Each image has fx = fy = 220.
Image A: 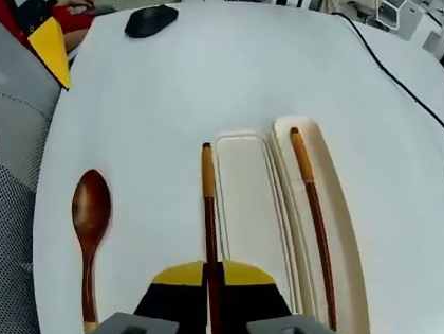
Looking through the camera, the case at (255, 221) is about 0.18 m away.
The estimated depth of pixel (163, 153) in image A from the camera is 0.21 m.
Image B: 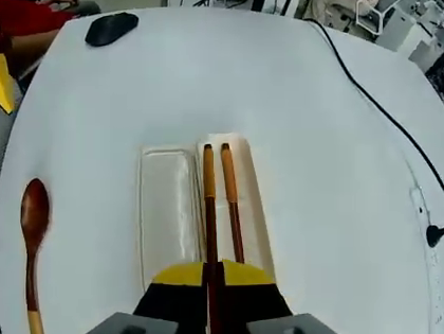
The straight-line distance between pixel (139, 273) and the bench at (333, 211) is 0.21 m.
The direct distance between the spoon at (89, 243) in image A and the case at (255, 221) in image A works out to 0.14 m.
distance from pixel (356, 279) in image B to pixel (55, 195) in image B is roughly 0.33 m
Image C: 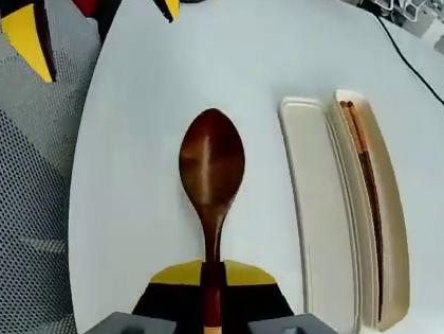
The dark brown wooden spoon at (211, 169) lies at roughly 0.13 m from the camera.
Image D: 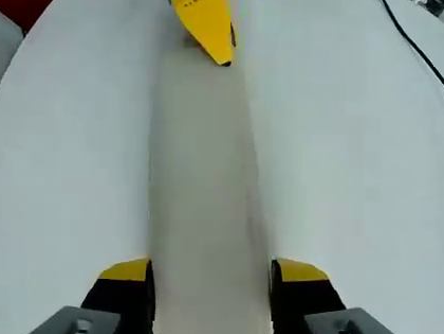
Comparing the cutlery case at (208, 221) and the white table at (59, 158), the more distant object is the white table.
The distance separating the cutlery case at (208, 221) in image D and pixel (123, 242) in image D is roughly 0.06 m.
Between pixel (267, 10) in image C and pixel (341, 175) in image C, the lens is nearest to pixel (341, 175) in image C.
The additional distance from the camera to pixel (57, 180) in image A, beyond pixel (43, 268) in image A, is 0.04 m.
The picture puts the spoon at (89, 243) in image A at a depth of 0.15 m.
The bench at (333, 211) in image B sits 0.23 m from the camera.
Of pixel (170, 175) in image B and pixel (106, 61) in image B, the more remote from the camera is pixel (106, 61) in image B.
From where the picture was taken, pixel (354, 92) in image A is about 0.28 m away.
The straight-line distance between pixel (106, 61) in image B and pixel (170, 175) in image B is 0.21 m.
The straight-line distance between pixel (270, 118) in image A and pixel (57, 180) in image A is 0.24 m.
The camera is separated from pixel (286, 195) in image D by 0.14 m.
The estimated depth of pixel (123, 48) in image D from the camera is 0.17 m.
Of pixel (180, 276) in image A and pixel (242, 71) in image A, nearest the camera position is pixel (180, 276) in image A.
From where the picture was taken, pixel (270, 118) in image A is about 0.24 m away.
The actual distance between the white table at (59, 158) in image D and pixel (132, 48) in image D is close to 0.11 m.
